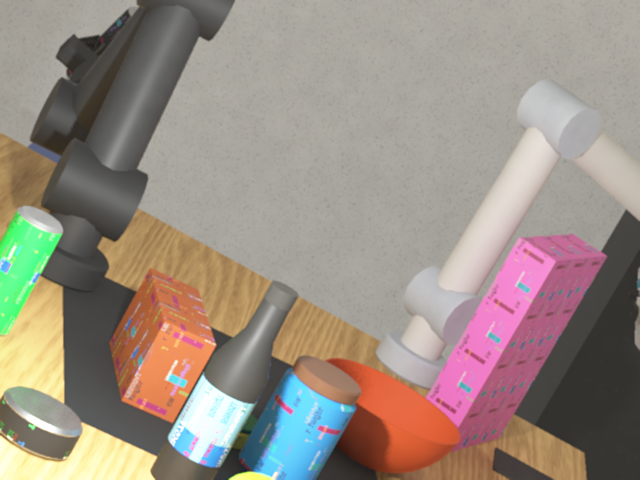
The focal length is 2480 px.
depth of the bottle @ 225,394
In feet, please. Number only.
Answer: 8
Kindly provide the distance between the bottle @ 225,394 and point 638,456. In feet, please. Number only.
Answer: 9
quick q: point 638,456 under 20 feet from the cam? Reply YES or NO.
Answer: YES.
